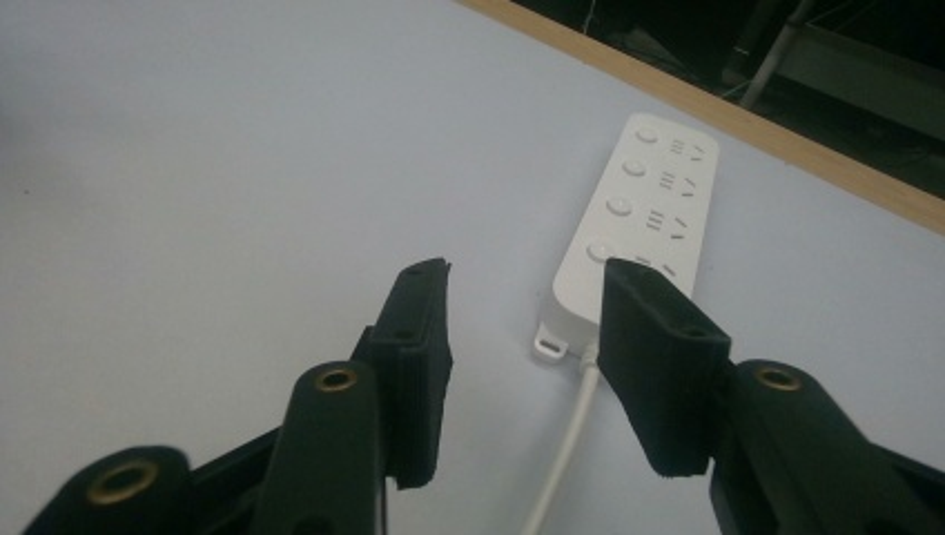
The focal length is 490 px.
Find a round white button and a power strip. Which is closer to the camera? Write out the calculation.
Round white button: pixel (647, 137), depth ≈ 31.7 cm
Power strip: pixel (640, 226), depth ≈ 26.4 cm
Depths: 26.4 < 31.7
Answer: power strip
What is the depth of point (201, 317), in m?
0.237
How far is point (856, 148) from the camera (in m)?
1.441
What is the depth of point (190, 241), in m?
0.266
